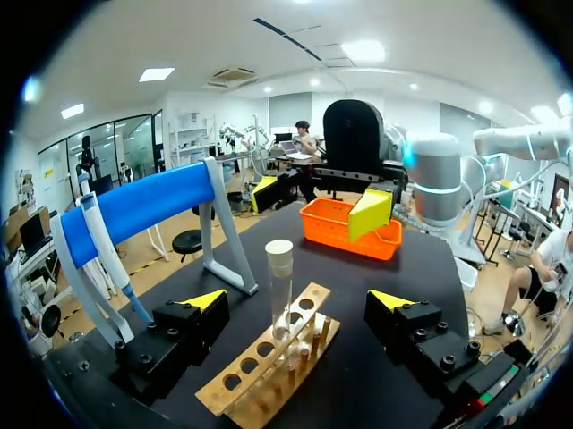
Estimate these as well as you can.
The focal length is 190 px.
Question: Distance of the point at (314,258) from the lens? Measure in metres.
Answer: 0.49

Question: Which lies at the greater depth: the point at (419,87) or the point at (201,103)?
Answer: point at (201,103)

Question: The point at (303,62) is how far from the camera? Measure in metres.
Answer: 2.64

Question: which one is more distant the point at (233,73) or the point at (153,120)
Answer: point at (153,120)

